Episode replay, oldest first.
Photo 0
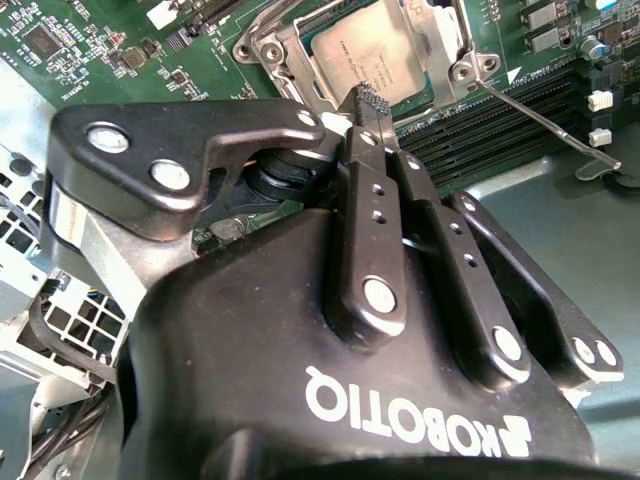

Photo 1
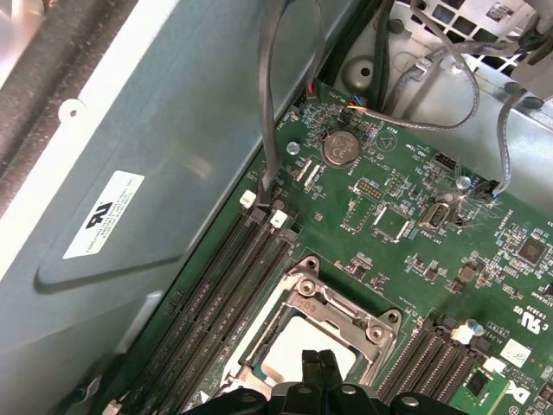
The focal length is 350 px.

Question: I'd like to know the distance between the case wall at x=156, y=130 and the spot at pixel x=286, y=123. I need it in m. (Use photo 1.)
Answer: Approx. 0.120 m

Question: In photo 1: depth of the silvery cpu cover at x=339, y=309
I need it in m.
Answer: Approx. 0.196 m

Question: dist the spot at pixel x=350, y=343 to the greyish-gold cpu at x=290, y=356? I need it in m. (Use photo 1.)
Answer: Approx. 0.034 m

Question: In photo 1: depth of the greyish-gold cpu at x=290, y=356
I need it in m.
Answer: Approx. 0.192 m

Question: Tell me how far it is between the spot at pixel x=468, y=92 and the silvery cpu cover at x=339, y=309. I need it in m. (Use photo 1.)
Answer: Approx. 0.158 m

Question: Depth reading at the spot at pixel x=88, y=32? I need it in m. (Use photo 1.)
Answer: Approx. 0.061 m

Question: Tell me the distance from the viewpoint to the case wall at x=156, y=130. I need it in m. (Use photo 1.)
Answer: Approx. 0.101 m

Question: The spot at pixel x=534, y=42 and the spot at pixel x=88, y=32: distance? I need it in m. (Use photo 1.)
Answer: Approx. 0.165 m

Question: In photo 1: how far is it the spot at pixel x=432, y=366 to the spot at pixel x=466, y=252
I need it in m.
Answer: Approx. 0.067 m

